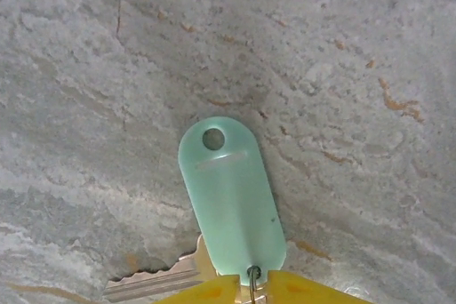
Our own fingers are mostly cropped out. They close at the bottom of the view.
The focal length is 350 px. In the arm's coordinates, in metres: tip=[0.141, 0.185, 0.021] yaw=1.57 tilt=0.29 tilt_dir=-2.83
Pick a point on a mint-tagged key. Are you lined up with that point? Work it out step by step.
Mint-tagged key: pixel (229, 198)
Going straight down, the gripper lands at: (256, 277)
Gap right in the image ≈ -0.007 m
Gap up in the image ≈ 0.023 m
Image right, in the arm's axes = (cos(yaw), sin(yaw)) = (cos(1.57), sin(1.57)) = (0.001, 1.000)
Image up, in the arm's axes = (-sin(yaw), cos(yaw)) = (-1.000, 0.001)
Move = gap right × image right + gap up × image up = -0.007 × (0.001, 1.000) + 0.023 × (-1.000, 0.001) = (-0.023, -0.007) m
Target = tip + move = (0.141, 0.185) + (-0.023, -0.007) = (0.118, 0.178) m
Length of the move = √((-0.023)² + (-0.007)²) = 0.024 m
Lined up (within 0.02 m)? 0.024 ≥ 0.02, so no
